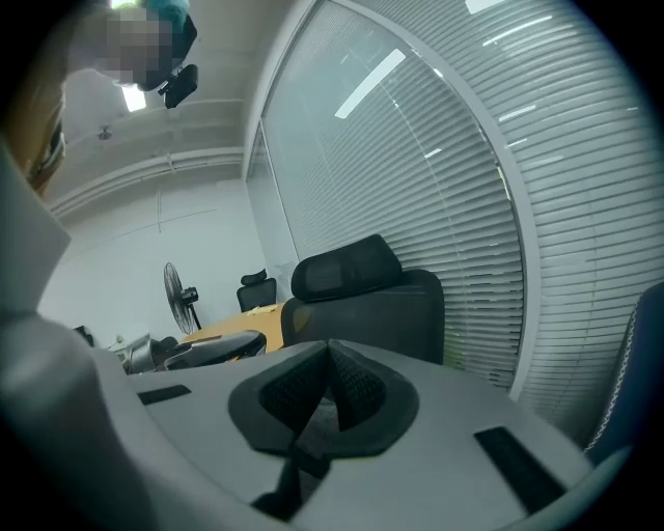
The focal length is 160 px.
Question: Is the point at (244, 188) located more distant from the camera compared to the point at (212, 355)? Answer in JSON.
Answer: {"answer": true}

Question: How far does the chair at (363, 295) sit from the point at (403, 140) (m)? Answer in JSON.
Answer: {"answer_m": 0.461}

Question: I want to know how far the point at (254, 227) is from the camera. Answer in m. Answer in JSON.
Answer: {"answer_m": 2.092}

